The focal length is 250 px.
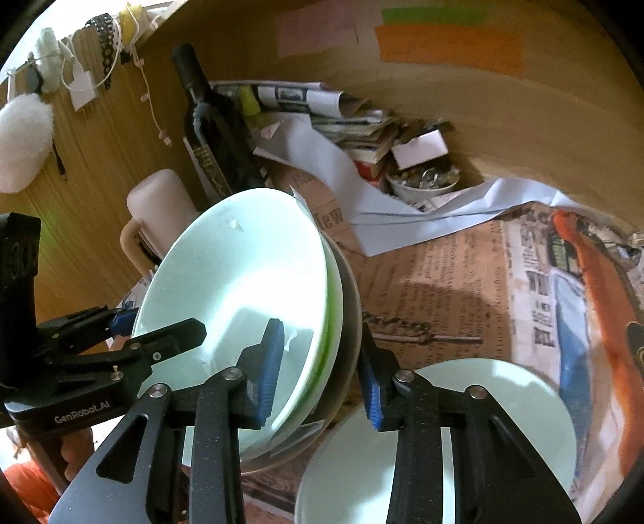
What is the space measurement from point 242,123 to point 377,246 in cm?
21.3

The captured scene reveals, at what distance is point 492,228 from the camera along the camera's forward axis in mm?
258

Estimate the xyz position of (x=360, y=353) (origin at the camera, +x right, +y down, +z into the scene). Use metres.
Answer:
(0.018, 0.035, 0.096)

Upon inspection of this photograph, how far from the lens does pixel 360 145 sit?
28.1 centimetres

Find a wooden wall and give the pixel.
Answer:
[523, 113]

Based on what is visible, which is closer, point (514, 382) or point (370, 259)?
point (514, 382)

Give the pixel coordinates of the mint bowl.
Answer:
[242,274]

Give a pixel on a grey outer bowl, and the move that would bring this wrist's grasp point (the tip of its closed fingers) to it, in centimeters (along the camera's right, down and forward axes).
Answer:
(352, 315), offset (1.4, -1.7, -2.8)

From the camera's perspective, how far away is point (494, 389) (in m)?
0.119

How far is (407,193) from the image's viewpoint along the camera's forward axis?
300 mm

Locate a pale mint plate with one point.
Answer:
[537,425]

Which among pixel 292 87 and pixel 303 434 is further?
pixel 292 87

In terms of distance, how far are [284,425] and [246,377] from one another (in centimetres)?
2.2

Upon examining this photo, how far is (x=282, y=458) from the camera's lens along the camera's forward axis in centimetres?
8.1

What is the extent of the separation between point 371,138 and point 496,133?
0.641 ft

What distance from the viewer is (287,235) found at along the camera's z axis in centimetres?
13.8

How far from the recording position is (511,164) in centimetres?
26.1

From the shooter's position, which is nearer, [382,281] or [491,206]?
[382,281]

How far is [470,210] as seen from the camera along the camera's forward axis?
0.276 metres

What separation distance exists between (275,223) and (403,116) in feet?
1.021

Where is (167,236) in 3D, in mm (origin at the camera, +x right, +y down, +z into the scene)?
(-189, -40, 277)
